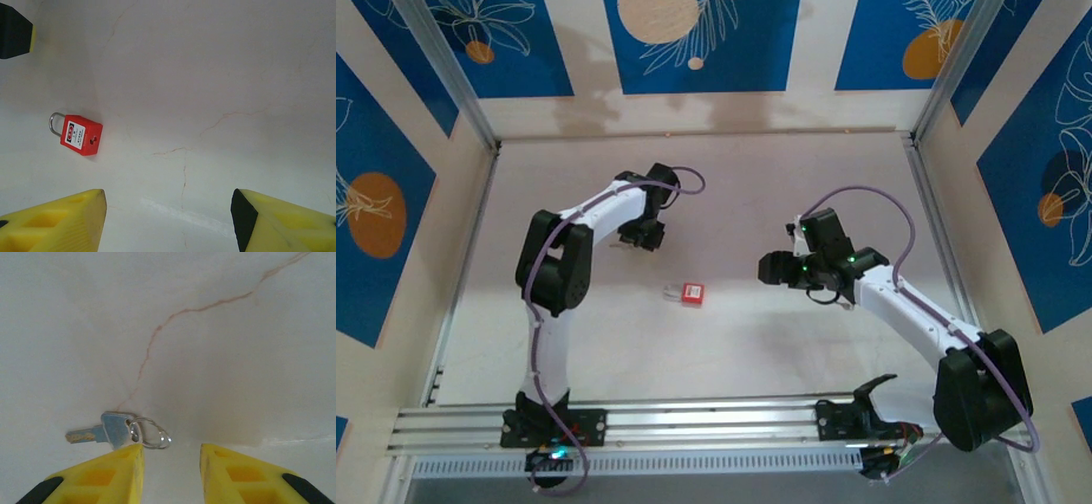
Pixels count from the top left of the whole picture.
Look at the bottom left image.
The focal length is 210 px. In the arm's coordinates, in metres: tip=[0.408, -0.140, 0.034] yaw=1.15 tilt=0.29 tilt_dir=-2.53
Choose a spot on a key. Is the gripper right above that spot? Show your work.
Key: at (107, 430)
Going straight down, the gripper lands at: (177, 438)
Error right in the picture ≈ -0.040 m
Error up in the picture ≈ -0.001 m
Picture right, in the arm's axes = (cos(yaw), sin(yaw)) = (cos(1.15), sin(1.15)) = (0.408, 0.913)
Picture up, in the arm's axes = (-sin(yaw), cos(yaw)) = (-0.913, 0.408)
Move = error right × picture right + error up × picture up = -0.040 × (0.408, 0.913) + (-0.001) × (-0.913, 0.408) = (-0.015, -0.037) m
Goal = tip + move = (0.408, -0.140) + (-0.015, -0.037) = (0.393, -0.177) m
Distance to move = √((-0.015)² + (-0.037)²) = 0.040 m
Lined up (within 0.02 m)? 0.040 ≥ 0.02, so no
